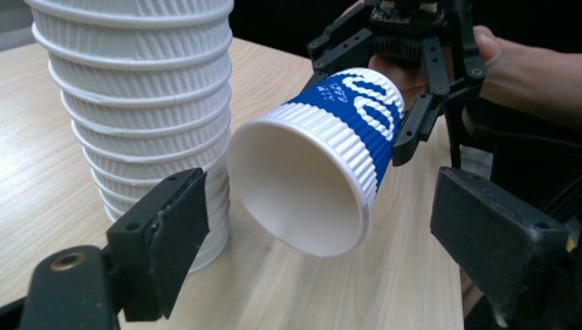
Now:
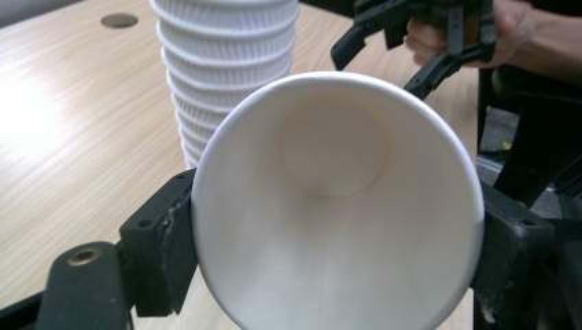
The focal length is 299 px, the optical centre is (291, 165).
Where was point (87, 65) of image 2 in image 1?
[21, 110]
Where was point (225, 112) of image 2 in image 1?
[142, 161]
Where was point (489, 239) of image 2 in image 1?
on the gripper
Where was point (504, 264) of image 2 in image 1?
on the gripper
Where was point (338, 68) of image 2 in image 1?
hidden
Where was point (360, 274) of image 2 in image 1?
out of view
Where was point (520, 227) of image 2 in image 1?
on the gripper
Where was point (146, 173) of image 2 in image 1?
[67, 236]
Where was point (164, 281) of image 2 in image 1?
on the gripper
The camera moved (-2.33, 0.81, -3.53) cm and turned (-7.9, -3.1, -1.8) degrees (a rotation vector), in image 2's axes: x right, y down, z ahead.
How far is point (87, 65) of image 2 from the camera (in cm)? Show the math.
Same point in image 1: (21, 110)
Lens distortion: small
With the camera's turn undone = (21, 110) rotated by (7.9, 3.1, 1.8) degrees = (42, 61)
Disparity in x = 42 - 87 = -45 px
Pixels from centre = 42 - 291 = -249 px
Depth = (focal length * move right - pixels from centre * move ahead) / disparity = (299 * (-2.33) - (-249) * (-3.53)) / (-45) = (-696.67 - 878.97) / (-45) = -1575.64 / (-45) = 35.0 cm
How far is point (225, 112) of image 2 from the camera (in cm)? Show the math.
Same point in image 1: (142, 161)
Lens distortion: small
With the camera's turn undone = (142, 161) rotated by (7.9, 3.1, 1.8) degrees = (161, 116)
Disparity in x = 161 - 225 = -64 px
Pixels from centre = 161 - 291 = -130 px
Depth = (focal length * move right - pixels from centre * move ahead) / disparity = (299 * (-2.33) - (-130) * (-3.53)) / (-64) = (-696.67 - 458.9) / (-64) = -1155.57 / (-64) = 18.1 cm
